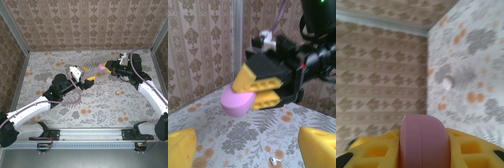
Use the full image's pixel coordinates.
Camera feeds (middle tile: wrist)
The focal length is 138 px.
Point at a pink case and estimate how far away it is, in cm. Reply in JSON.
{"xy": [236, 101], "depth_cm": 17.8}
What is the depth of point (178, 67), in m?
0.591
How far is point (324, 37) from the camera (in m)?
0.218
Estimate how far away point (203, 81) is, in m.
0.724
